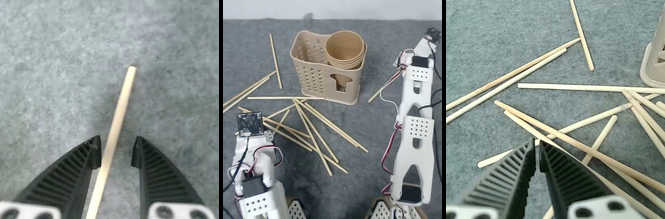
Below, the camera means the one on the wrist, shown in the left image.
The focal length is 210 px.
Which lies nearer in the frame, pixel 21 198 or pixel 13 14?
pixel 21 198

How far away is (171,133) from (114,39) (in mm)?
77

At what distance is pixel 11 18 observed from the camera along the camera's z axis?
0.575ft

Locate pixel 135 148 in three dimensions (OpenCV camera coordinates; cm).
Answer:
(1.5, 2.2, 11.7)

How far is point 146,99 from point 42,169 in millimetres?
89

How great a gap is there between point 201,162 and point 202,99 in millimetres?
38

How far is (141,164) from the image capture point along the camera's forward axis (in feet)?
0.34

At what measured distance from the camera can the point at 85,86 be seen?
0.490ft

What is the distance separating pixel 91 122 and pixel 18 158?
0.210 ft

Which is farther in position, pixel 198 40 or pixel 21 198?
pixel 198 40

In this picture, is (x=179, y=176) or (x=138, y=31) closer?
(x=179, y=176)

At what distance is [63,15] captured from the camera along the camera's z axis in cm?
16.2

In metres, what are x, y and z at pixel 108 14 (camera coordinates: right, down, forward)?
(0.000, -0.069, 0.151)

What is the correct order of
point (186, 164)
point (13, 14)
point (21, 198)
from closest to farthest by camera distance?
point (21, 198) → point (186, 164) → point (13, 14)

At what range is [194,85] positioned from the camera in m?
0.13

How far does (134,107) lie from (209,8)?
7.9 cm

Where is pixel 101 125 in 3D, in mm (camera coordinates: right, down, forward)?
(-6, 11, 142)

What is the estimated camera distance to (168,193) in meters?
0.08

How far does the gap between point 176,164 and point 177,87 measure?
4.9 cm

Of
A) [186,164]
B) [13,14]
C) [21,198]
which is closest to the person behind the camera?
[21,198]

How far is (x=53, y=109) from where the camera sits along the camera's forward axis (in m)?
0.15

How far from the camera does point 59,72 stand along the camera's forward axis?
0.16 m

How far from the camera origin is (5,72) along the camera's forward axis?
17.1cm
